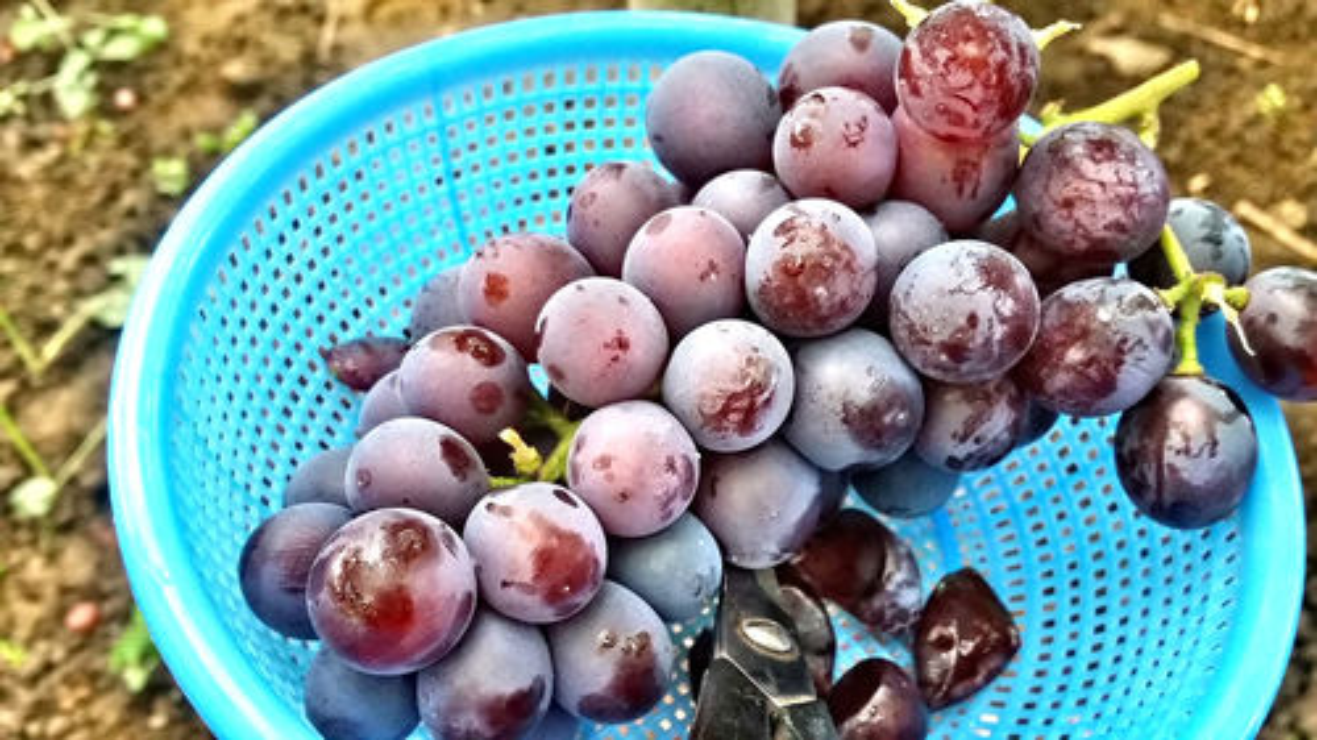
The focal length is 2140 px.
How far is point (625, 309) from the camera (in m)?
0.320
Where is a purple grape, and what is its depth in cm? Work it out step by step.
Location: (391, 591)
Edges: (322, 638), (459, 543)
Size in pixels = sqrt((459 - 322)**2 + (638 - 543)**2) = 167 px
Actual size ~ 2.4 cm
Distance = focal length * actual size / size in pixels = 2140 * 2.4 / 167 = 30.8 cm
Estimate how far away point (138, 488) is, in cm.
35.1
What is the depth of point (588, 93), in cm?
43.4
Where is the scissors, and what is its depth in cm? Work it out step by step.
Location: (757, 670)
Edges: (741, 570), (770, 738)
Size in pixels = sqrt((770 - 741)**2 + (738 - 570)**2) = 170 px
Actual size ~ 2.7 cm
Distance = focal length * actual size / size in pixels = 2140 * 2.7 / 170 = 34.0 cm
